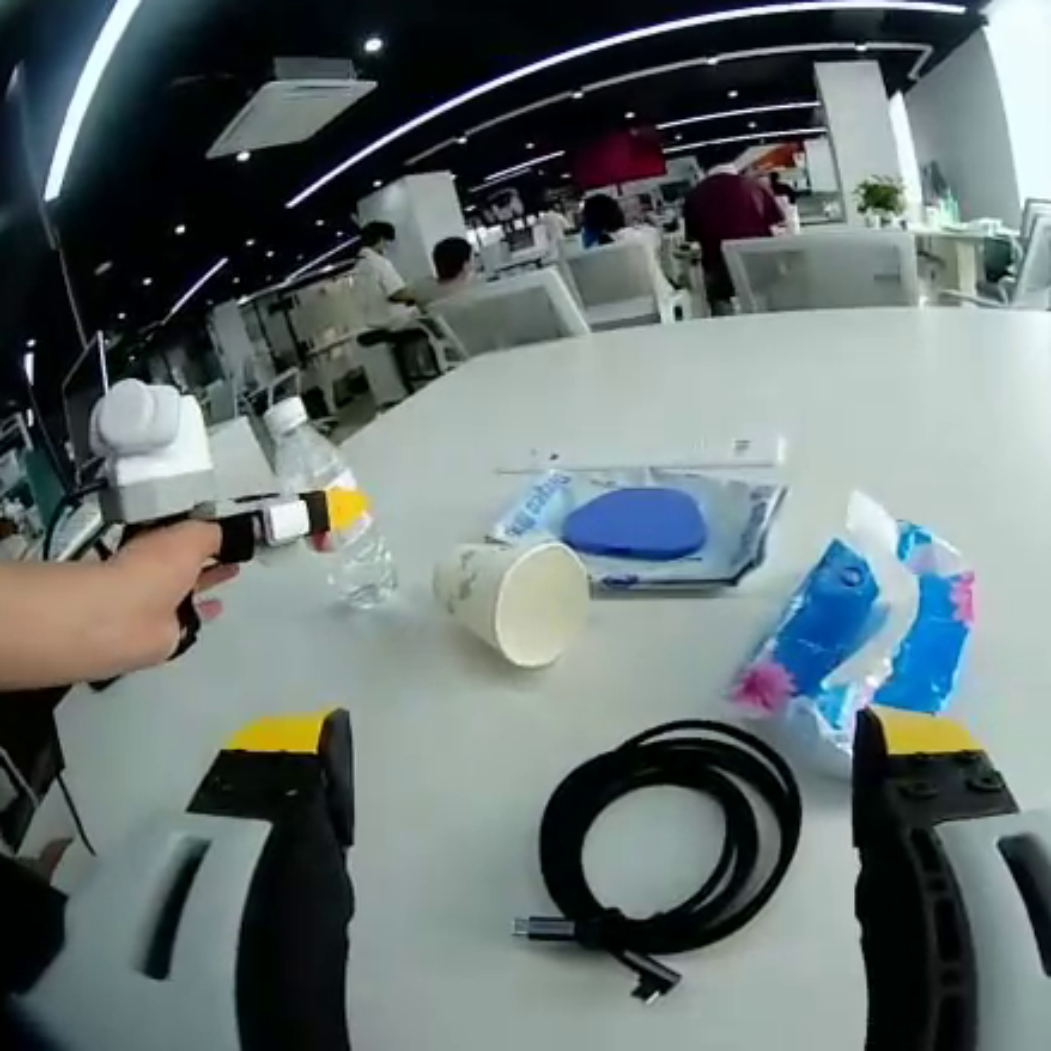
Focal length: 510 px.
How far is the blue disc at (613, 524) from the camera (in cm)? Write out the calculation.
True size ~ 11.0 cm
Opposite edges: (563, 524), (707, 524)
Size in the image = 707 - 563 = 144 px
Distance = focal length * true size / size in the image = 510 * 11.0 / 144 = 39.0 cm
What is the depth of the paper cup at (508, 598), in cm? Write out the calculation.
True size ~ 6.9 cm
Opposite edges: (481, 637), (550, 539)
Size in the image = sqrt((550 - 481)**2 + (637 - 539)**2) = 120 px
Distance = focal length * true size / size in the image = 510 * 6.9 / 120 = 29.3 cm
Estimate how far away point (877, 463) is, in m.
0.39
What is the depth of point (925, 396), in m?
0.47
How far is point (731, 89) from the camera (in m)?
4.27
